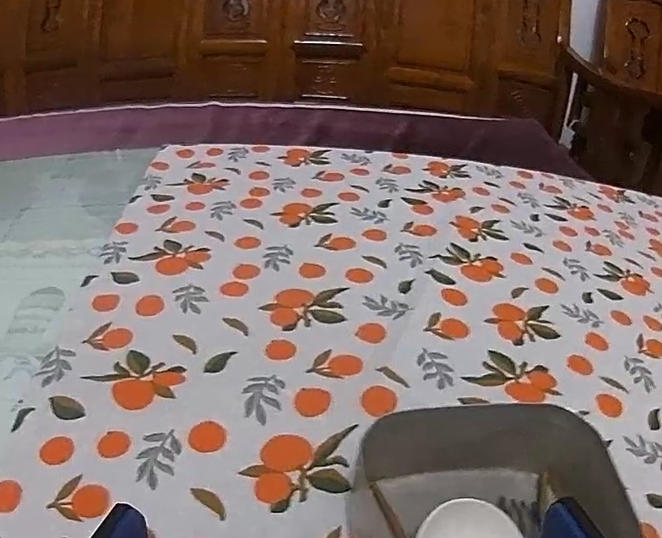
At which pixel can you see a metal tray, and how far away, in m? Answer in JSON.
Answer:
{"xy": [482, 436], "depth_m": 0.241}

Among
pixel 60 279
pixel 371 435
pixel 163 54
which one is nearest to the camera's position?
pixel 371 435

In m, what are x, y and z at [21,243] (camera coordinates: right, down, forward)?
(-0.292, -0.036, 0.432)

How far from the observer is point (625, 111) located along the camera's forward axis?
2.893 ft

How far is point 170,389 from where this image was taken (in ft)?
0.96

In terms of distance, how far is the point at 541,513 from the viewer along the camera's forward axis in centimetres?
23.5

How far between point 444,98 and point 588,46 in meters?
0.47

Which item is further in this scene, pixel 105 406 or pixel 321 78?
pixel 321 78

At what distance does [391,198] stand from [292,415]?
0.30 m

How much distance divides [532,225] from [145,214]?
1.262ft

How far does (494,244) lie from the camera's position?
0.47 meters

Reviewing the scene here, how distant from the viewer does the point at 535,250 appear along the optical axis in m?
0.47

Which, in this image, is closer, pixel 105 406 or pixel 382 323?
pixel 105 406

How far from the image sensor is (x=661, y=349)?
366 millimetres

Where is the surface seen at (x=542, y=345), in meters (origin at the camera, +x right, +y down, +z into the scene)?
(0.155, 0.052, 0.357)

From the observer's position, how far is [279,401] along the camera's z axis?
29.3cm

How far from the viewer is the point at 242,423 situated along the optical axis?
0.915 ft

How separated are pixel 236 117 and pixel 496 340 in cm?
84.9
